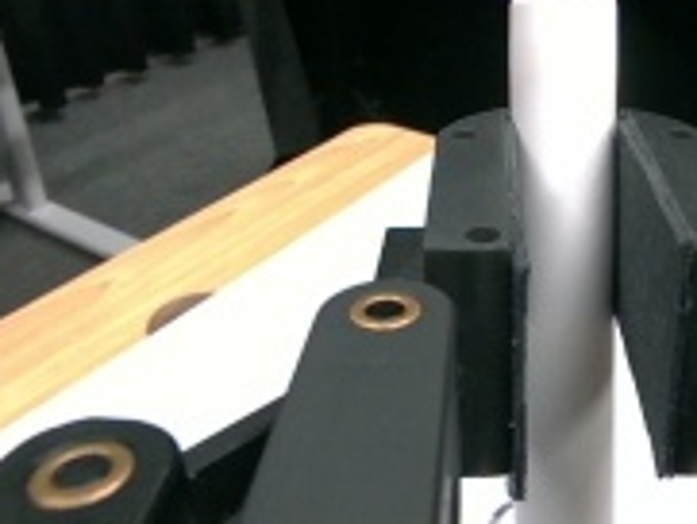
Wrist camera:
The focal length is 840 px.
Between the spot at pixel x=209, y=144 and the white marker seen at x=564, y=206, how far is it?
A. 2.08m B. 1.38m C. 4.73m D. 3.14m
-> A.
Could you estimate how far the spot at pixel x=194, y=102 is from the camera?
A. 0.64m B. 2.37m C. 1.23m
-> B.
Camera-to-spot at pixel x=78, y=52 range?
A. 2.37m B. 1.30m C. 7.87m D. 4.32m
-> A.
What's the z-distance of the spot at pixel x=387, y=17 from the camera?
A. 1.25m B. 2.62m
-> A.
Is the white marker seen at x=564, y=206 or is the spot at pixel x=175, y=132 the farther one from the camera?
A. the white marker seen at x=564, y=206 B. the spot at pixel x=175, y=132
-> B.
Checking: how far is the spot at pixel x=506, y=387 from my camera right now?
A. 0.08m B. 0.04m
-> A.
Given the spot at pixel x=209, y=144 and the spot at pixel x=217, y=252, return the one closer to the camera.
A. the spot at pixel x=217, y=252 B. the spot at pixel x=209, y=144
-> A.
